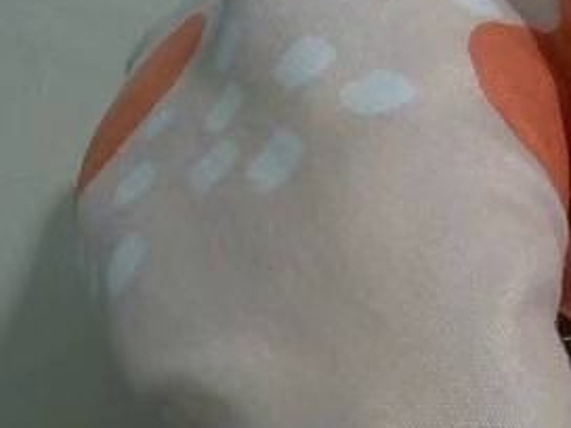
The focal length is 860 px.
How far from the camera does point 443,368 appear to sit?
74 mm

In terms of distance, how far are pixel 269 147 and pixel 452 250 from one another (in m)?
0.033

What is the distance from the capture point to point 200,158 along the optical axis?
0.390 ft

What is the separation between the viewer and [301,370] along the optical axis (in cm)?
8.1

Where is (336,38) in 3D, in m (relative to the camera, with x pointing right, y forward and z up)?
(0.007, 0.117, 0.024)

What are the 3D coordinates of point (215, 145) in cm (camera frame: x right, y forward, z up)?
(-0.9, 11.8, 0.9)

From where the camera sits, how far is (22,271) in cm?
40.4

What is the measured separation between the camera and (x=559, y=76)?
11.4 cm

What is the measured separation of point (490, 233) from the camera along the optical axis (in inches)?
3.37

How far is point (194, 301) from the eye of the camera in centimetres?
9.8

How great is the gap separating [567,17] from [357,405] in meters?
0.069

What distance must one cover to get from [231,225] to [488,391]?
4.2cm

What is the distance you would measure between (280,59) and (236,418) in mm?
56

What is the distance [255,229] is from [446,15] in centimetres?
4.2

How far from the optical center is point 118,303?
0.348 feet

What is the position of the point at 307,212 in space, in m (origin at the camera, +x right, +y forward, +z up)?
(0.003, 0.096, 0.000)

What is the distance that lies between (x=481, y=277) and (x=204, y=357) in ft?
0.096

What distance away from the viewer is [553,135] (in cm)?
10.5
